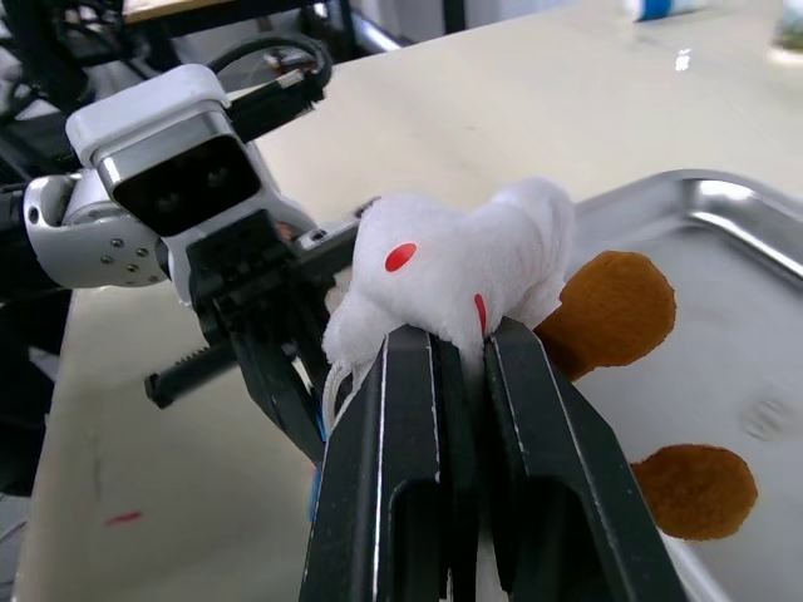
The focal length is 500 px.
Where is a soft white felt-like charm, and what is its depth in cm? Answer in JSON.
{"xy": [436, 269], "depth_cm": 8.6}
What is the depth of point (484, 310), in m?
0.09
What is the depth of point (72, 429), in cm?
26.1
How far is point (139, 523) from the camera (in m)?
0.22
